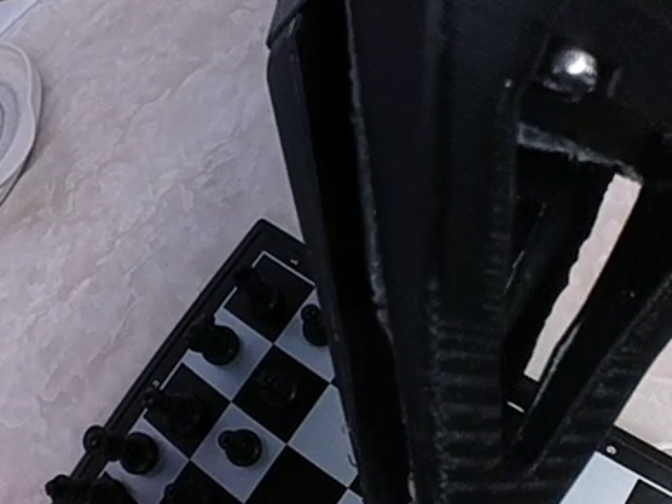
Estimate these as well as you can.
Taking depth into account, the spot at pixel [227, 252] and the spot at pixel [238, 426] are 0.096 metres apart.
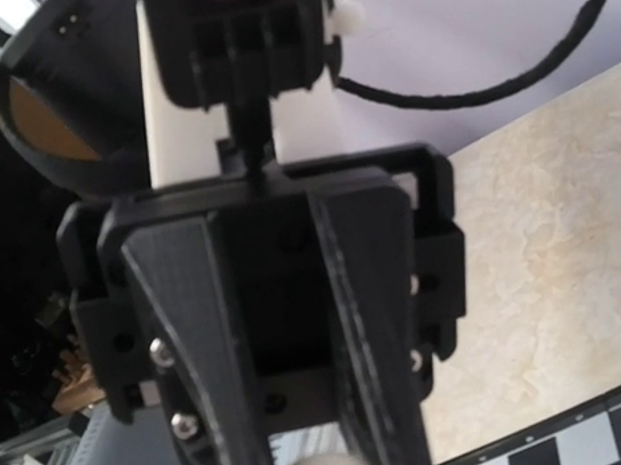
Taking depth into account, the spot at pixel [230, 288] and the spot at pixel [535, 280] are 0.390 metres apart.
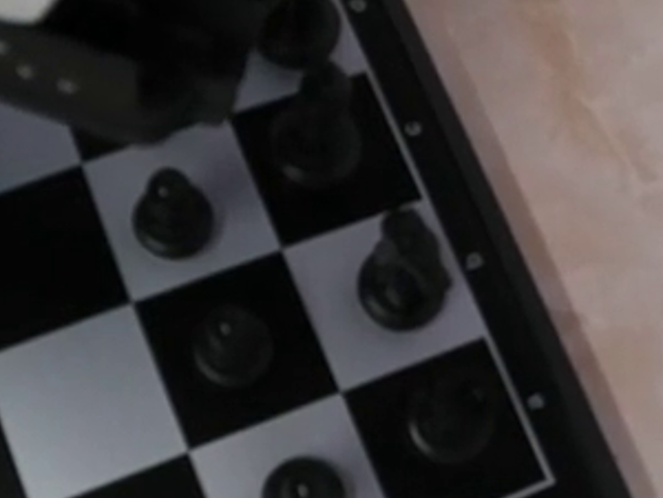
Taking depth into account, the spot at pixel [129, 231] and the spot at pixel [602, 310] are 0.105 metres apart.
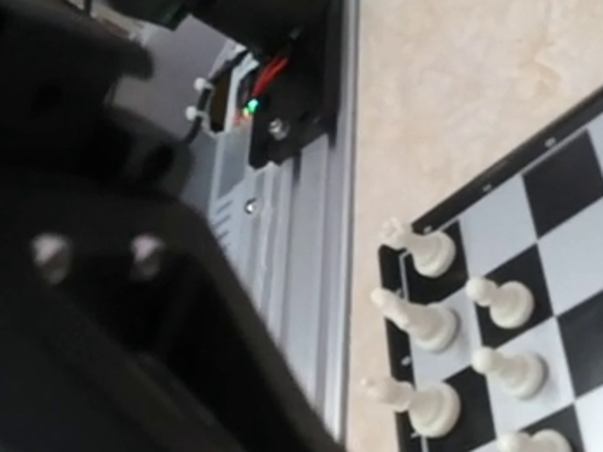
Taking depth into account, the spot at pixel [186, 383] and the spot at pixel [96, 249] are 0.028 metres apart.
